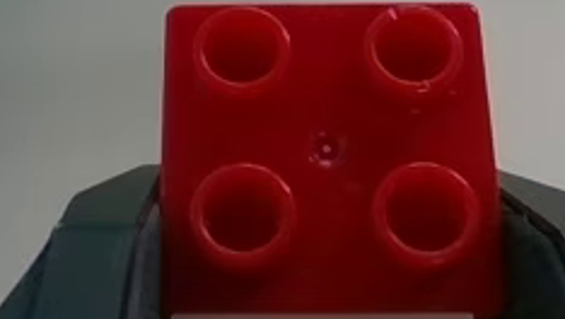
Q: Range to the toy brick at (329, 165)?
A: 0.091 m
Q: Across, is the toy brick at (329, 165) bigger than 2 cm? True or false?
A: true
